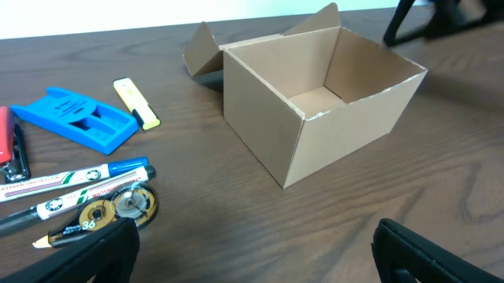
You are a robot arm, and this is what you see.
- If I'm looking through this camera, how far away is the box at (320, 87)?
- The box at (320, 87) sits about 16.9 inches away.
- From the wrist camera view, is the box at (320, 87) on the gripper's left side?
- No.
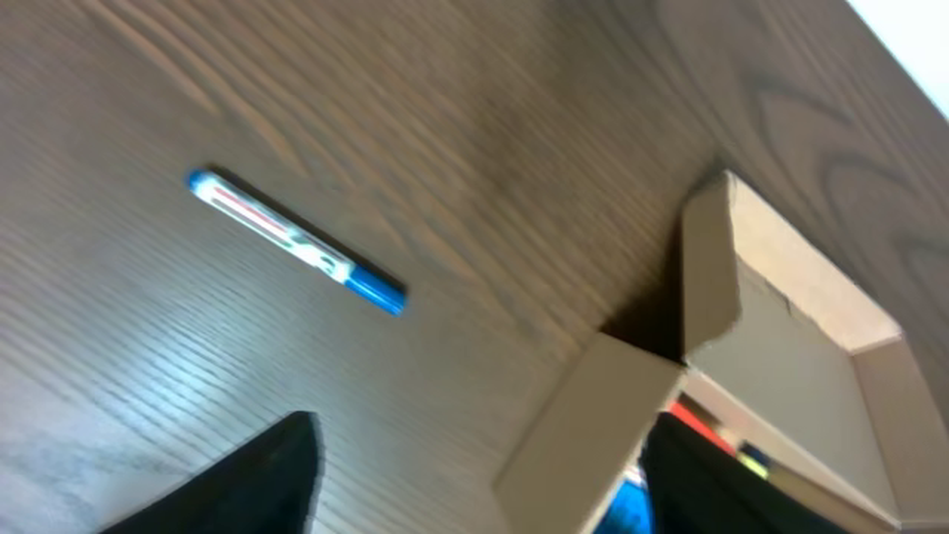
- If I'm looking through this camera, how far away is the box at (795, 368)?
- The box sits about 12.3 inches away.
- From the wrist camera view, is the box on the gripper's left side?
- No.
